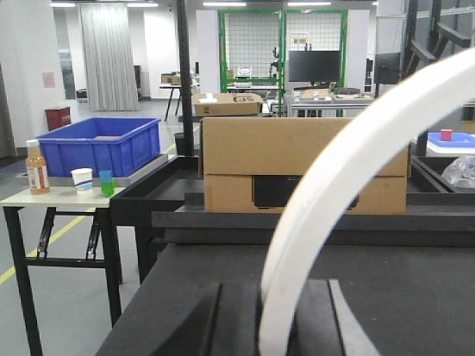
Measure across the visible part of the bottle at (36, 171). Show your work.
Real span ≈ 17.8 cm
Opposite edges: (32, 140), (40, 194)
Span in pixels = √((40 - 32)² + (194 - 140)²) = 55 px
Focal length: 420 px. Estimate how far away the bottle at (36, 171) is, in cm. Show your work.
Distance from the camera = focal length × real span / span in pixels = 420 × 17.8 / 55 = 135.9 cm
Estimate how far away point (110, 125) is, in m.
1.766
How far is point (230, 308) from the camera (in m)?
0.092
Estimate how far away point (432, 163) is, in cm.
181.8
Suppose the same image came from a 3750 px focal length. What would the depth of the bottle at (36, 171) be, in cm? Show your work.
Distance from the camera = focal length × real span / span in pixels = 3750 × 17.8 / 55 = 1213.6 cm
